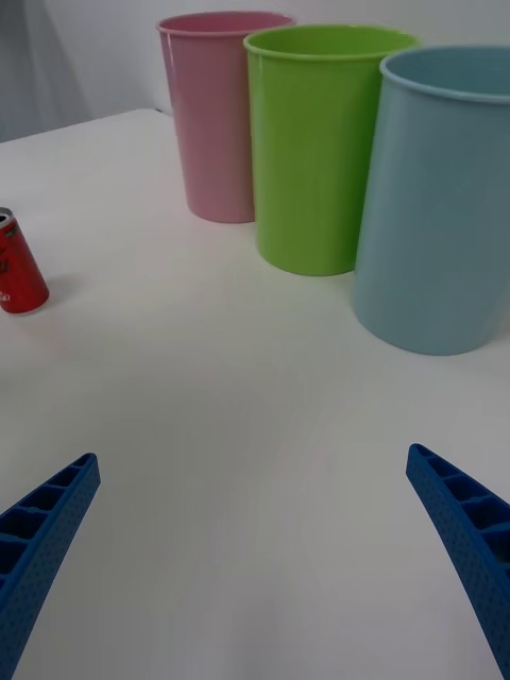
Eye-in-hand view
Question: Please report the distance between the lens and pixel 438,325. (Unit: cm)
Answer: 37.0 cm.

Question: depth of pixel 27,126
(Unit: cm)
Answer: 188.5 cm.

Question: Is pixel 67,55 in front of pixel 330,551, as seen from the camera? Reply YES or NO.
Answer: NO.

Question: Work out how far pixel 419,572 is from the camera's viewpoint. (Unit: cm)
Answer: 26.4 cm.

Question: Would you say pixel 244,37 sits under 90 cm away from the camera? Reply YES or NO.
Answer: YES.

